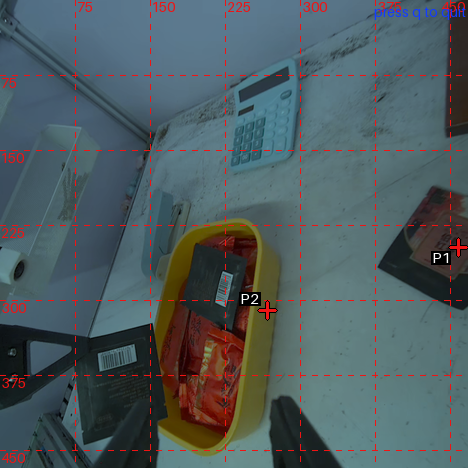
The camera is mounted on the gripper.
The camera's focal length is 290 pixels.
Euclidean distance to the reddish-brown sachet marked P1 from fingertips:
11 in.
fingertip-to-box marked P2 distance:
10 in.
